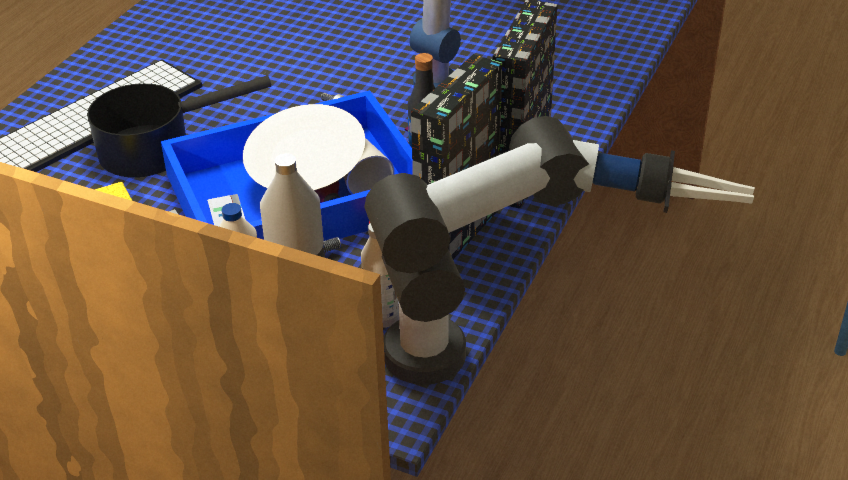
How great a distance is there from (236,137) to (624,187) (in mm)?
754

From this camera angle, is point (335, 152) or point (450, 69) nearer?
point (335, 152)

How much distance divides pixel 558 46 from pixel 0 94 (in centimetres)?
210.1

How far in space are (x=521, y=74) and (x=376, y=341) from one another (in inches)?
28.26

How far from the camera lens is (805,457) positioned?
275.1cm

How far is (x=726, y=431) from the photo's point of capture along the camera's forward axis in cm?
281.3

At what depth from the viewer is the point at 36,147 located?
7.604 feet

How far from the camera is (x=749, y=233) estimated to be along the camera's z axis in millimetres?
3348

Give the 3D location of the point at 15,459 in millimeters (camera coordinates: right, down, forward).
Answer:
(-652, 350, 1990)

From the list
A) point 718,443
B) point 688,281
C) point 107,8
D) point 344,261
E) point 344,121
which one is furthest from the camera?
point 107,8

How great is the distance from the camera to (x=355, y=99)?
2322mm

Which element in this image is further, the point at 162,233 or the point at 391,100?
the point at 391,100

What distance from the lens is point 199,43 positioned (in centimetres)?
262.7

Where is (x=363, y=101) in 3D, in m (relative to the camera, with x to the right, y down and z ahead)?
(-0.113, -0.259, 2.332)

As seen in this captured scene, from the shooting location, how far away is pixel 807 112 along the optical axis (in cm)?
378.4

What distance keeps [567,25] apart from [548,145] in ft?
2.827

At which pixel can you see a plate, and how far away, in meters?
(311,141), 2.217 meters

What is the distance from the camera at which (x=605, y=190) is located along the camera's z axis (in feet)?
11.494
